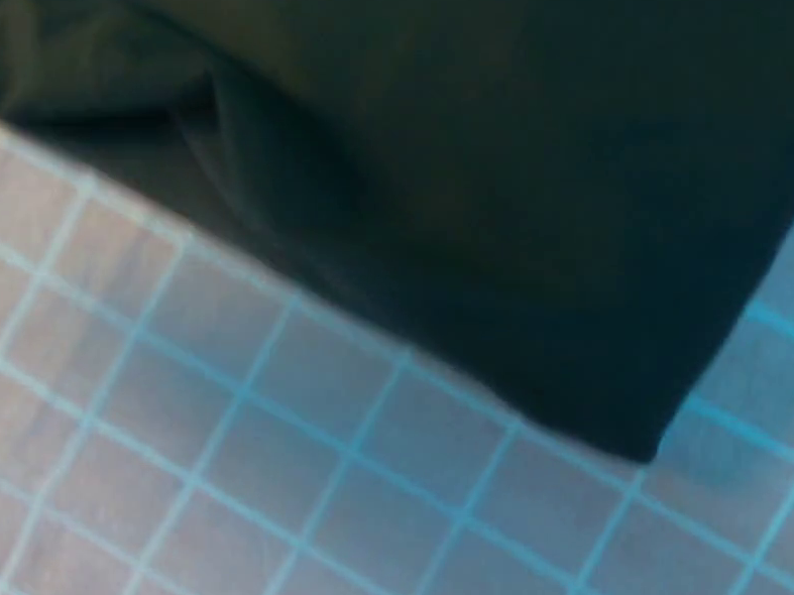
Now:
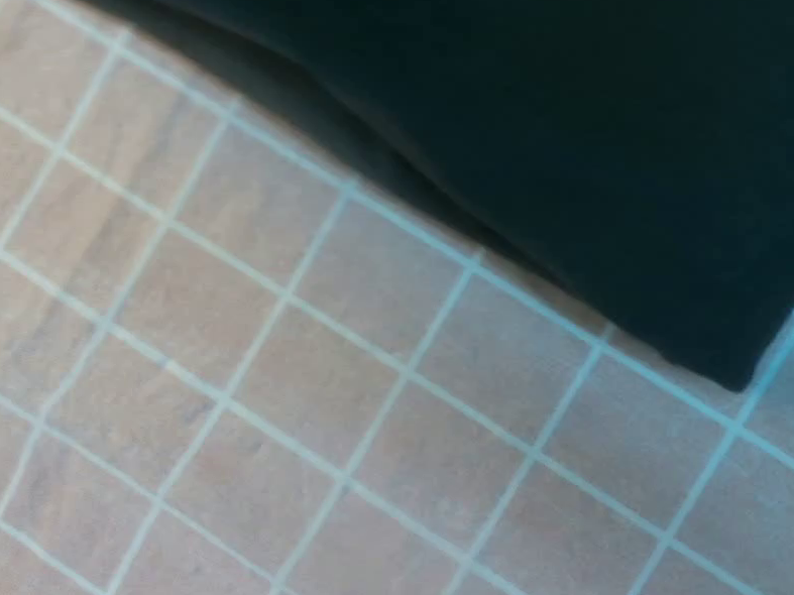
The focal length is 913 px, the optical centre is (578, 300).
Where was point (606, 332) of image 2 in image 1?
[518, 415]
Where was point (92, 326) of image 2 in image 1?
[77, 422]
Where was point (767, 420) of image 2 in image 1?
[658, 485]
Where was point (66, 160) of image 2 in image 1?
[47, 284]
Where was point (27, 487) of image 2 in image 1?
[30, 561]
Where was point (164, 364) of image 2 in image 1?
[142, 451]
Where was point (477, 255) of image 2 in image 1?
[406, 353]
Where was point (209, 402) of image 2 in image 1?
[180, 483]
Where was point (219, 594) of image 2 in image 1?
out of view
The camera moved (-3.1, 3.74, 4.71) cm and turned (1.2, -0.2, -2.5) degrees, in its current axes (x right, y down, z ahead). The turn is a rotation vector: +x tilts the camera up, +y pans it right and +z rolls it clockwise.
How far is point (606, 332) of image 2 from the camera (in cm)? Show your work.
Same point in image 1: (518, 415)
Lens distortion: small
Without the rotation = (518, 415) rotated by (-1.2, 0.2, 2.5) degrees = (516, 432)
Shift in y = 432 - 332 = 100 px
Pixels from centre = 432 - 300 = 132 px
Depth = (focal length * move down - pixels from centre * move ahead) / shift = (913 * 3.74 - 132 * 4.71) / 100 = (3414.62 - 621.72) / 100 = 2792.9 / 100 = 27.9 cm
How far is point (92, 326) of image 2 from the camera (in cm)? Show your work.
Same point in image 1: (77, 422)
Lens distortion: small
Without the rotation = (77, 422) rotated by (-1.2, 0.2, 2.5) degrees = (74, 419)
Shift in y = 419 - 326 = 93 px
Pixels from centre = 419 - 300 = 119 px
Depth = (focal length * move down - pixels from centre * move ahead) / shift = (913 * 3.74 - 119 * 4.71) / 93 = (3414.62 - 560.49) / 93 = 2854.13 / 93 = 30.7 cm
